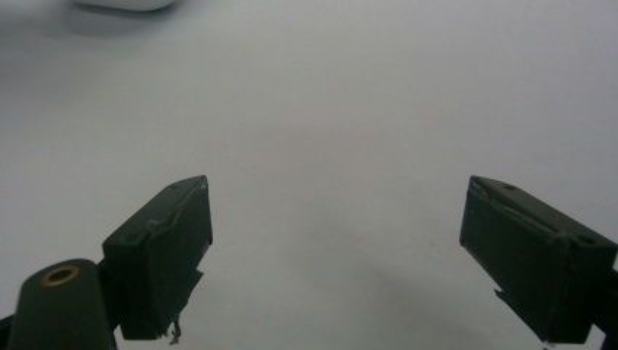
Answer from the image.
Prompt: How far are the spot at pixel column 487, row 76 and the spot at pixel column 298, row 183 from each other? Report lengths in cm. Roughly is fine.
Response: 14

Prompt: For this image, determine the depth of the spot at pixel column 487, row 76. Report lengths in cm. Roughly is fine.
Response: 20

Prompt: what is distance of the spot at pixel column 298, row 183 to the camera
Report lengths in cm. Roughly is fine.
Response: 16

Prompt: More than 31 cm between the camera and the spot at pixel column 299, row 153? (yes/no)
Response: No.

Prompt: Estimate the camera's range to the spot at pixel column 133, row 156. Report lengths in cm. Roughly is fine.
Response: 17

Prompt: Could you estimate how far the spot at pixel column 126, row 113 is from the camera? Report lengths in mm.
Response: 191

